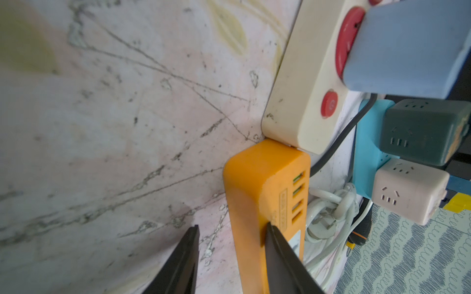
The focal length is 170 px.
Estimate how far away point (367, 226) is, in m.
0.396
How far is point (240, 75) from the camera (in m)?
0.094
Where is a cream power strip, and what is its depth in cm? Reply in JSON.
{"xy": [309, 91], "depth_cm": 9.3}
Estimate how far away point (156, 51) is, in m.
0.066
